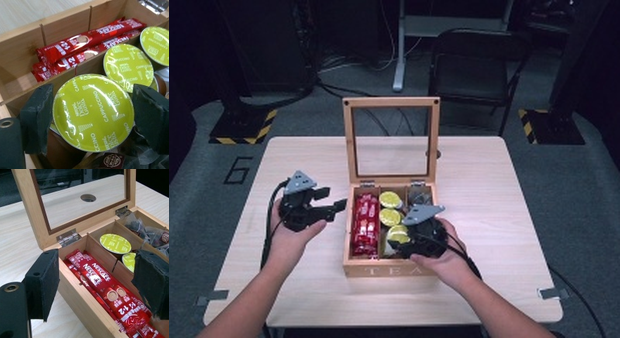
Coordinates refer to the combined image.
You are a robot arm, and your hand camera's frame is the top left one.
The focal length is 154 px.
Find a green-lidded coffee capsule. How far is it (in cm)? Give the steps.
Pixel: (92, 103)
Edge pixels: (53, 112), (133, 112)
Apparent size = 133 - 53 = 80 px
Actual size ~ 4.4 cm
Distance = focal length * actual size / apparent size = 154 * 4.4 / 80 = 8.5 cm
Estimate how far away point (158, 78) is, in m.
0.157
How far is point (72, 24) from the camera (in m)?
0.194
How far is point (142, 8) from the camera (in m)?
0.210
